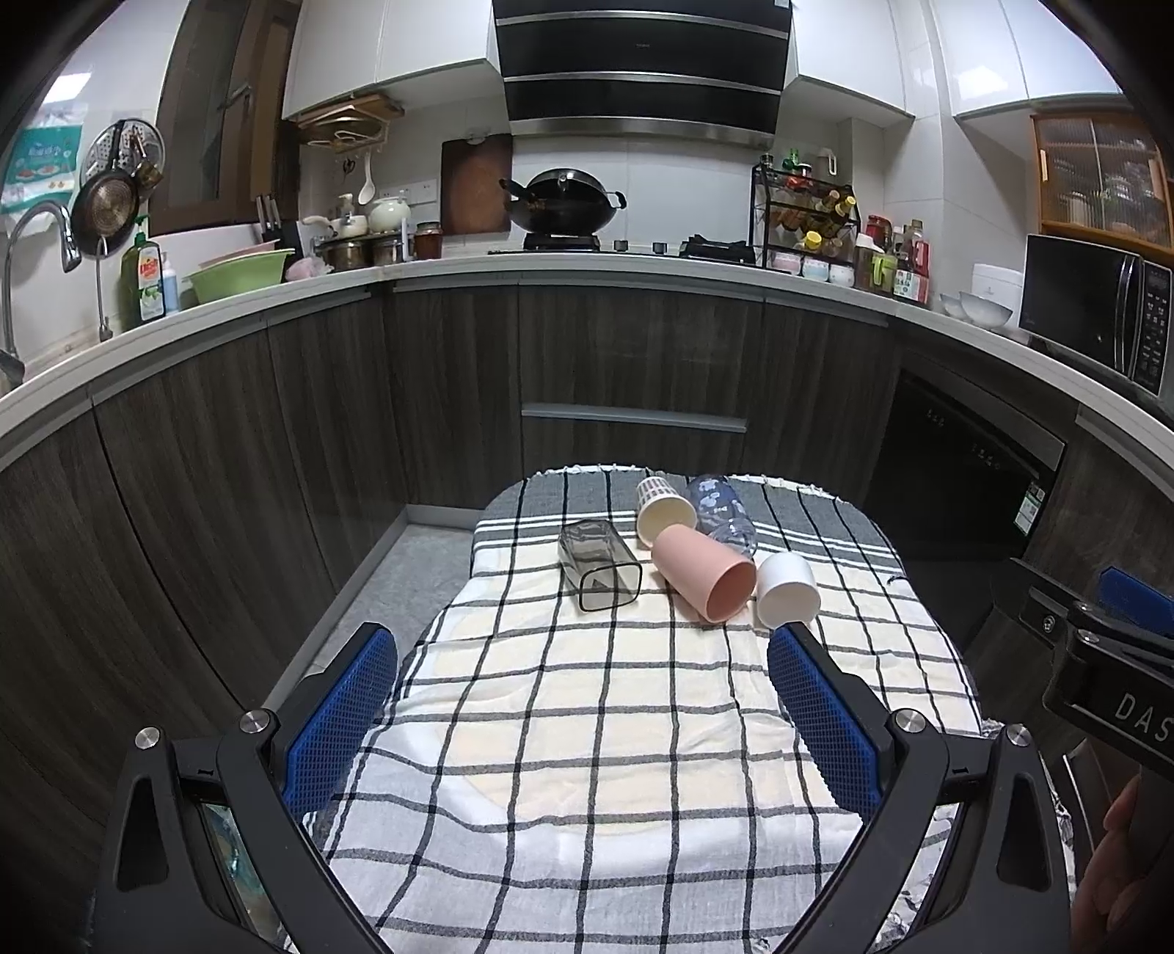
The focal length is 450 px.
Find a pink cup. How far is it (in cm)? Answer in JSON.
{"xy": [706, 571], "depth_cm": 41.3}
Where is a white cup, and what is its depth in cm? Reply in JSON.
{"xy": [789, 594], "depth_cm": 40.0}
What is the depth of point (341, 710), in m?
0.08
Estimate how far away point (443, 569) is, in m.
1.22
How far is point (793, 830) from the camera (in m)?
0.23
